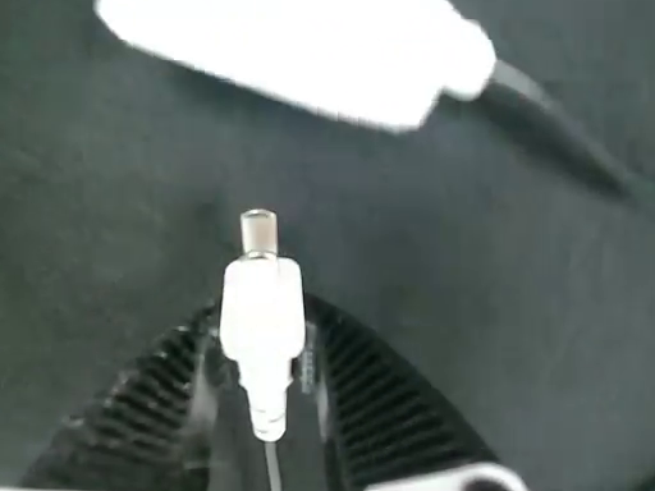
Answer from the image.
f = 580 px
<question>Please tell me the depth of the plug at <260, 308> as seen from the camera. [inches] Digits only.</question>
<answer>4.4</answer>
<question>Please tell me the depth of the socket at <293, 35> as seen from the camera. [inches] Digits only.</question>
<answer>3.6</answer>
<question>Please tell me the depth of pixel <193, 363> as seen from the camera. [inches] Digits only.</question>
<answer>4.1</answer>
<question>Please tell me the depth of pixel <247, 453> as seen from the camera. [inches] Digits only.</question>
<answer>6.5</answer>
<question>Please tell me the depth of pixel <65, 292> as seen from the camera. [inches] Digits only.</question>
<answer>5.5</answer>
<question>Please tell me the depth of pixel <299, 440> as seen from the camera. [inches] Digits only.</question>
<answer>6.4</answer>
